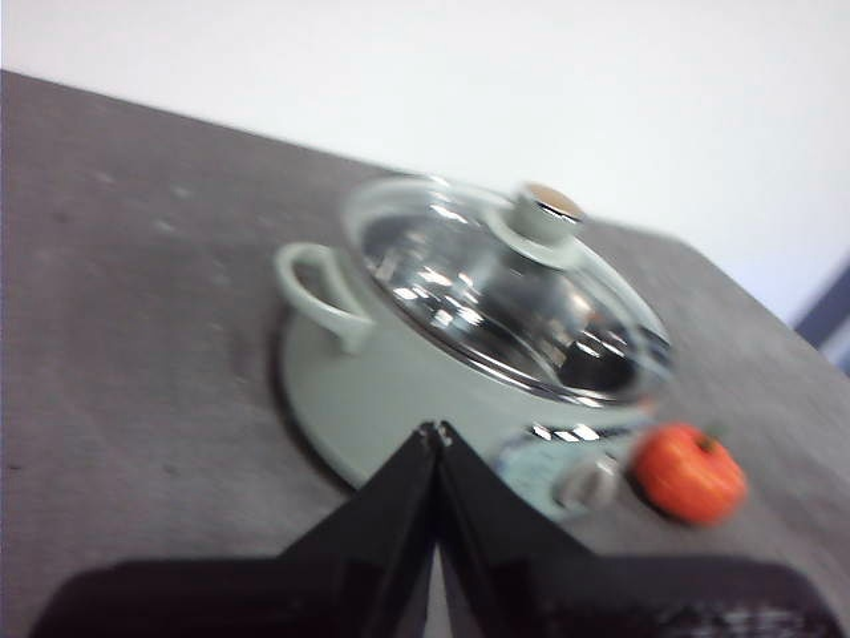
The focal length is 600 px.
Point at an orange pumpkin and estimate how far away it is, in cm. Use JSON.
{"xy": [685, 472], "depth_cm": 46.5}
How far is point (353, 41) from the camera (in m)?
0.758
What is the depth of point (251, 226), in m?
0.586
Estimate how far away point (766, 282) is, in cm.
145.1
